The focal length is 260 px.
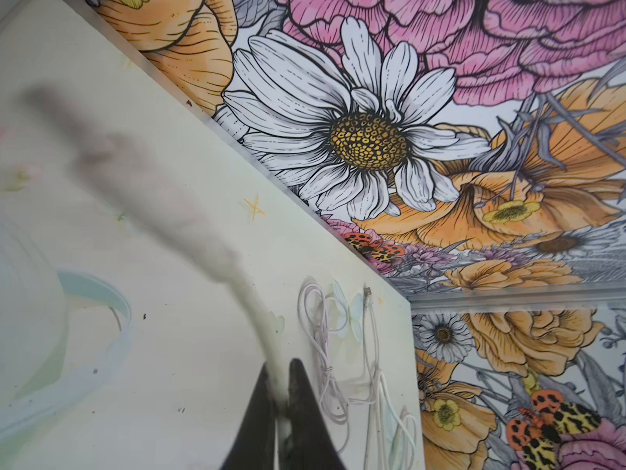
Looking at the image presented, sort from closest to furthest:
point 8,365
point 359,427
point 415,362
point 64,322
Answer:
point 8,365 < point 64,322 < point 359,427 < point 415,362

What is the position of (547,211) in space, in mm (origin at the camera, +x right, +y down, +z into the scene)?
(336, -33, 421)

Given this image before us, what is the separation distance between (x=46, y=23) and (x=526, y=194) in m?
0.545

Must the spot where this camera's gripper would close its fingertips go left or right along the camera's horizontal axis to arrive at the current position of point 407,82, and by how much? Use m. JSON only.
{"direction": "right", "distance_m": 0.102}

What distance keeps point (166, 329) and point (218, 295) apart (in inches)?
2.26

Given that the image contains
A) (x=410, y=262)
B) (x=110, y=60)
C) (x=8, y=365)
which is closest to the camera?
(x=8, y=365)

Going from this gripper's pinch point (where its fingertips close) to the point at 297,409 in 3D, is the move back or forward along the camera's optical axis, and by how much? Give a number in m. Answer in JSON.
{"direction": "back", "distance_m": 0.023}

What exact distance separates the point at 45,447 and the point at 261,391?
6.61 inches

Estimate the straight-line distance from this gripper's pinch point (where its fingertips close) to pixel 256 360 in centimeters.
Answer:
20.7

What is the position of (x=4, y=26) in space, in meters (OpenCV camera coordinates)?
(-0.209, -0.132, 0.152)

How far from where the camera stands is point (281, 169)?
0.388 metres

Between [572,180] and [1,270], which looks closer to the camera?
[1,270]

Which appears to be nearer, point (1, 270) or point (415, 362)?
point (1, 270)

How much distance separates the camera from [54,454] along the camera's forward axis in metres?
0.143

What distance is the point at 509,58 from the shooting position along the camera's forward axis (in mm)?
246

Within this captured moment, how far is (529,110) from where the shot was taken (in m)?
0.288

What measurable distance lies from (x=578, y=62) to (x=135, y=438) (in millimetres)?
452

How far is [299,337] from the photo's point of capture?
34.6 cm

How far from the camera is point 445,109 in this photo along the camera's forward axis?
0.290 meters

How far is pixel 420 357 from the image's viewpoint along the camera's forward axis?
2.457ft

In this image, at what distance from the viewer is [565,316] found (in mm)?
630

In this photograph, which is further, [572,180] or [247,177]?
[572,180]

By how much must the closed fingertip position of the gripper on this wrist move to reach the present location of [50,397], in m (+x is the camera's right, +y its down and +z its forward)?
(-0.148, 0.044, 0.049)

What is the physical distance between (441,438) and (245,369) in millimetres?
614

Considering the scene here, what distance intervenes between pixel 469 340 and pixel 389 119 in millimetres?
619

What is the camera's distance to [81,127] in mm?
182

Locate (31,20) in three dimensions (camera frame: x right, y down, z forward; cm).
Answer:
(-20.4, -14.6, 16.6)
